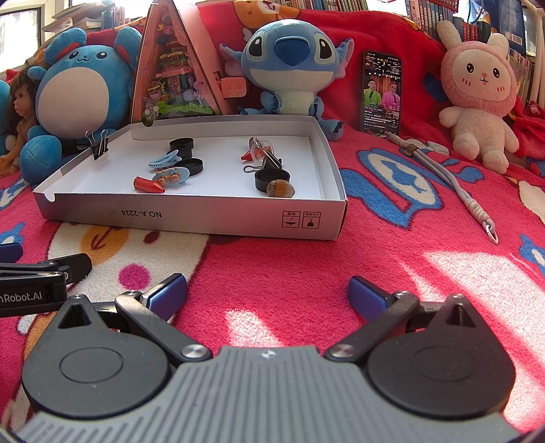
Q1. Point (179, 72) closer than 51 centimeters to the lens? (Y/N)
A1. Y.

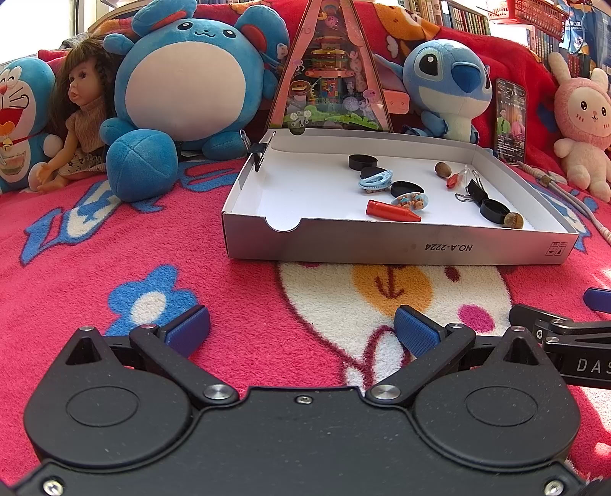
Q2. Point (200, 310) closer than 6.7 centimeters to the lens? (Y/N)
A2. N.

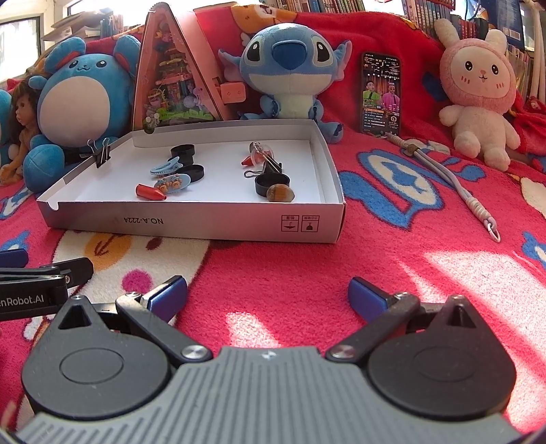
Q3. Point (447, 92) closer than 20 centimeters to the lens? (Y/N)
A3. N.

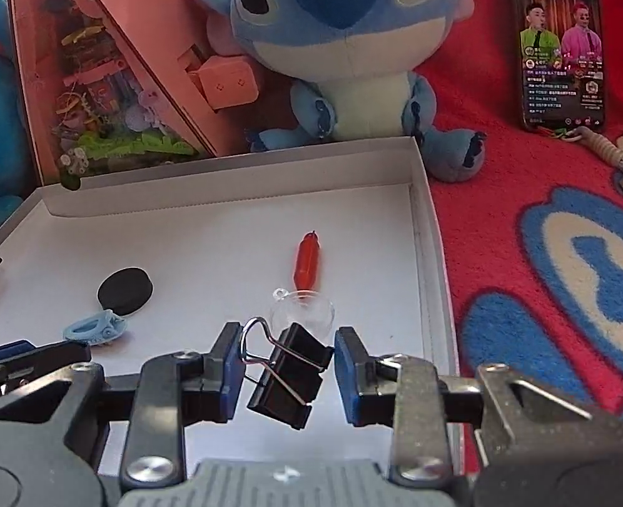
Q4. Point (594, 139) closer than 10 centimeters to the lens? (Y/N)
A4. N.

